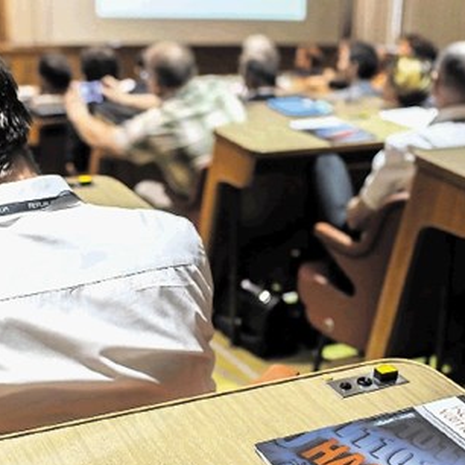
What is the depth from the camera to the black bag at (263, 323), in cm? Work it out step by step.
Edges: (216, 322), (307, 322)
Physical span across the line of sight ≈ 34.0 cm
Span in the image = 307 − 216 = 91 px
Focal length ≈ 910 px
Depth = focal length × physical span / span in the image = 910 × 34.0 / 91 = 340.0 cm
